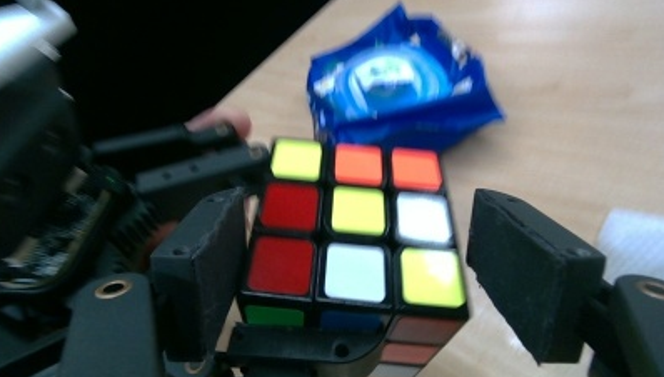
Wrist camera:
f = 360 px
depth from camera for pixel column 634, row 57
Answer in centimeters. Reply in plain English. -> Pixel column 634, row 57 sits about 25.3 cm away.
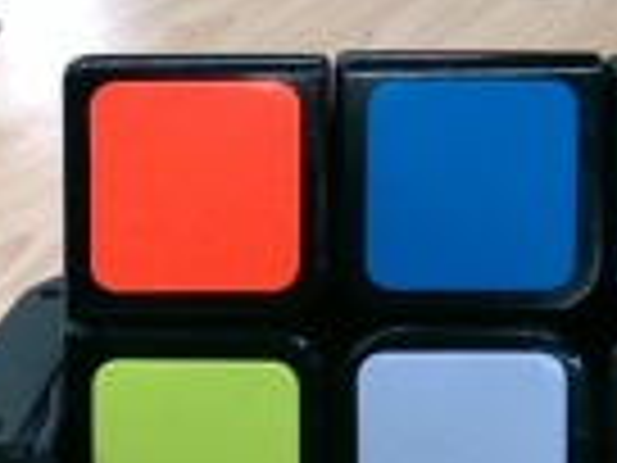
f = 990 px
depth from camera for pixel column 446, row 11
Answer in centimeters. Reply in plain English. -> Pixel column 446, row 11 sits about 43.6 cm away.
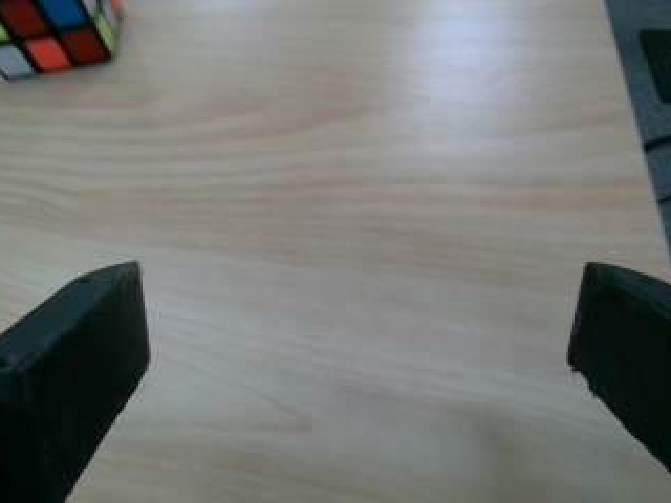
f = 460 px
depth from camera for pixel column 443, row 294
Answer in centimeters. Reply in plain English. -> Pixel column 443, row 294 sits about 14.2 cm away.
